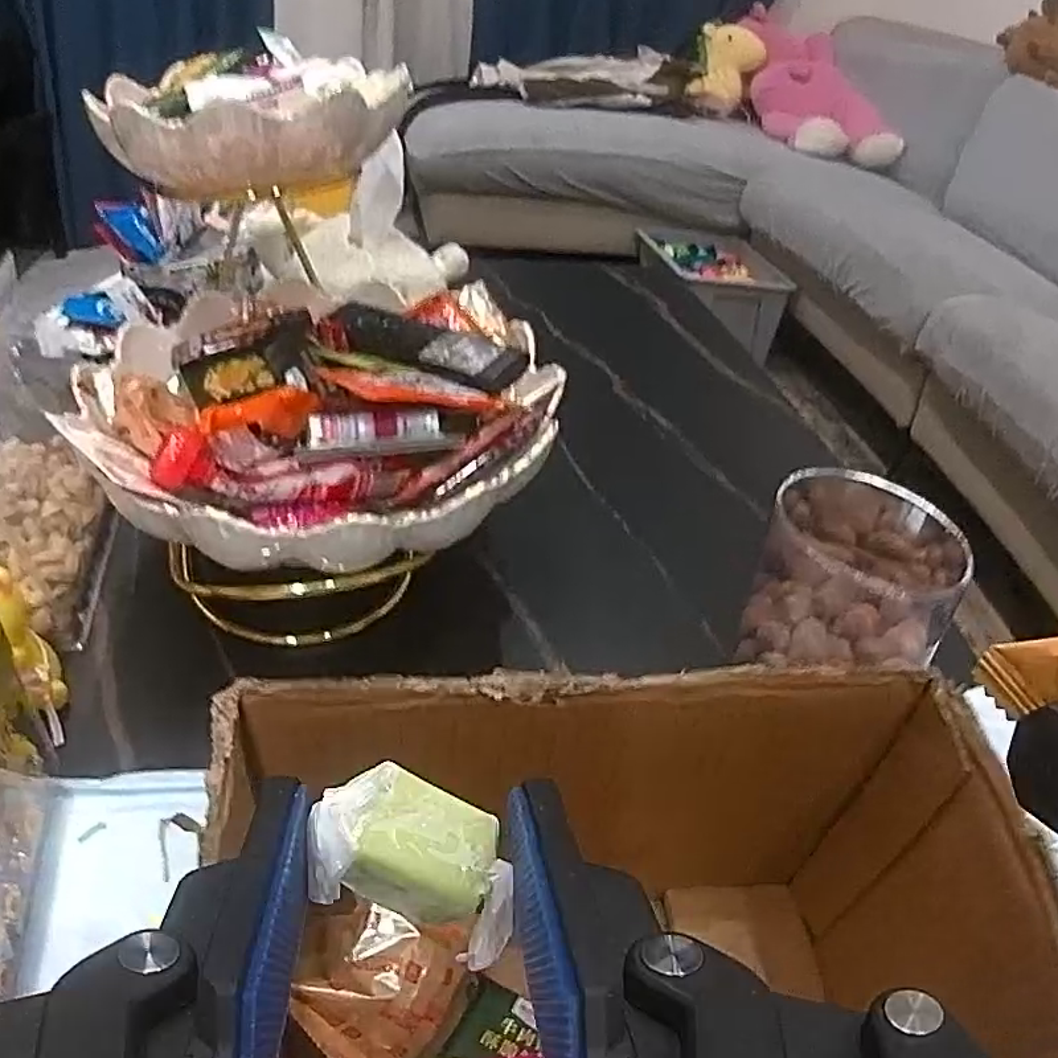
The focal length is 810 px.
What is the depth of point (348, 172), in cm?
42.3
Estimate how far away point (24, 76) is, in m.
1.858
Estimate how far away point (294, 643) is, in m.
0.450
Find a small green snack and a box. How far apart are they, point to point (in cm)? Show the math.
Small green snack: at (400, 840), depth ≈ 11.0 cm
Box: at (751, 308), depth ≈ 149.6 cm
Gap across the image ≈ 94.3 cm
Depth gap = 149.6 - 11.0 = 138.6 cm
Total distance = √(gap across the image² + depth gap²) = √(94.3² + 138.6²) = 167.6 cm
